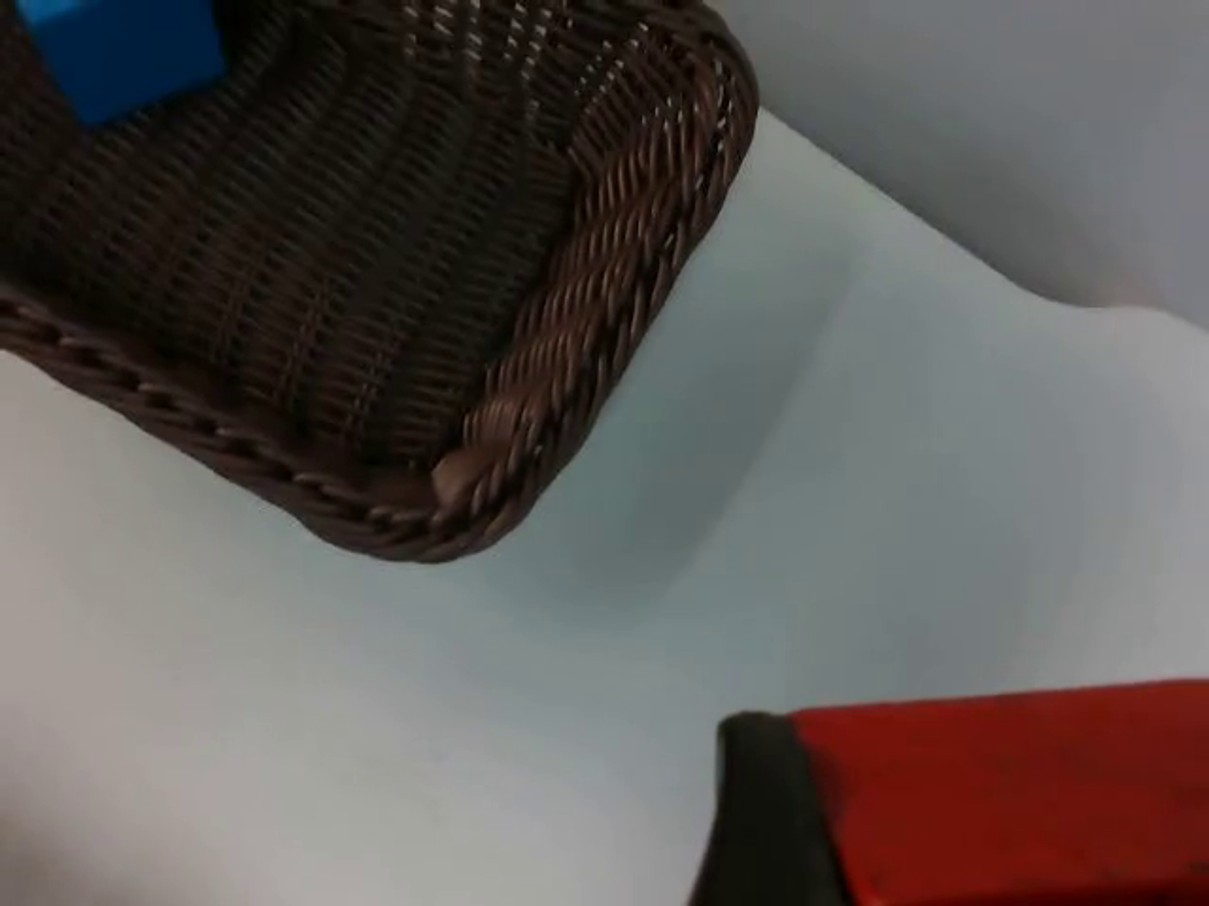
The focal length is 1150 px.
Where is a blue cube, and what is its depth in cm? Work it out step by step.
Location: (119, 55)
Opposite edges: (46, 62), (223, 62)
Apparent span = 223 - 46 = 177 px
True span ~ 5.4 cm
Depth = focal length * true span / apparent span = 1150 * 5.4 / 177 = 35.1 cm
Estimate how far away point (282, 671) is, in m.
0.344
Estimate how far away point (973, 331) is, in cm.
40.7
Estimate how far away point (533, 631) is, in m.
0.357
